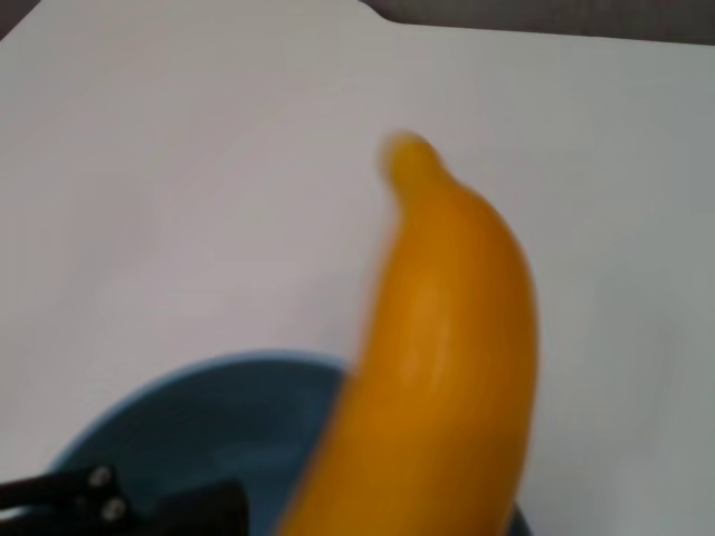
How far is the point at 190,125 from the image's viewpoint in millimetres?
454

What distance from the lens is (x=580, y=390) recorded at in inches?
11.72

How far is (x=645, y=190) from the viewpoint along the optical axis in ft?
1.133

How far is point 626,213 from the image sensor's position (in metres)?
0.340

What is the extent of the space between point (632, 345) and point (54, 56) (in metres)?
0.494

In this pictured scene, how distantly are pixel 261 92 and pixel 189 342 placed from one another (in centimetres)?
19.0

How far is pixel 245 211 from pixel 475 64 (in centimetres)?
17.4

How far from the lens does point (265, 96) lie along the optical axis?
45.3 cm

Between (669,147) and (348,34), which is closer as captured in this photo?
(669,147)

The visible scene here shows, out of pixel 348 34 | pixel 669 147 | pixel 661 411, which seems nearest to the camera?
pixel 661 411

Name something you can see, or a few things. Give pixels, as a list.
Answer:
- banana (447,370)
- bowl (202,414)

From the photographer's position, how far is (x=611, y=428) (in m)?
0.286

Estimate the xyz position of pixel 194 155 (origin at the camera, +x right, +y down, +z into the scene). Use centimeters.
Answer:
(-10.9, -7.3, 43.6)

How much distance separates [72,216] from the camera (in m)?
0.432

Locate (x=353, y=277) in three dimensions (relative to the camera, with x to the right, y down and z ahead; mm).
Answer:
(-6, 4, 351)

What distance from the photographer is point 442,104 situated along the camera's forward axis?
16.50 inches

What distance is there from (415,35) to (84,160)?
9.39 inches
